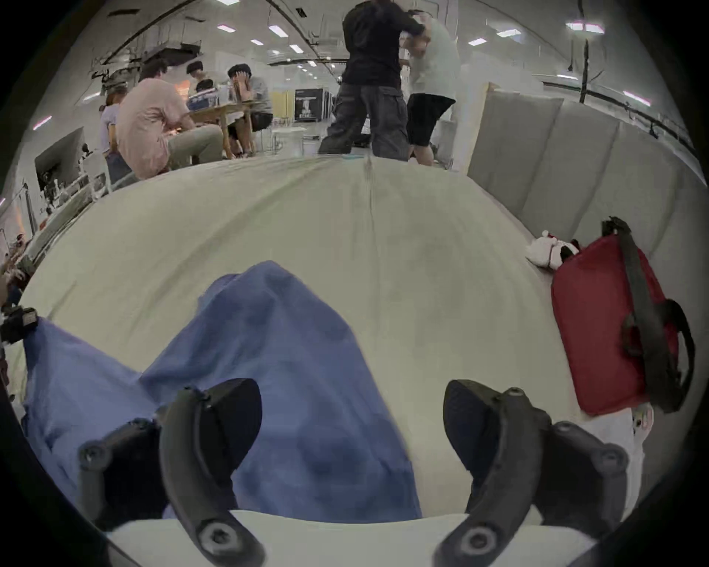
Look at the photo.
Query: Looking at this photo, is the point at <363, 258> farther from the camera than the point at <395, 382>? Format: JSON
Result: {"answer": true}
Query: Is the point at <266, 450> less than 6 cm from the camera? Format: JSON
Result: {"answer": false}
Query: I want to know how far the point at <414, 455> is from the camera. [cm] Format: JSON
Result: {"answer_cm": 10.9}
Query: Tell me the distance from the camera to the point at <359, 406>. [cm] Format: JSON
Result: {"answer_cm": 13.1}
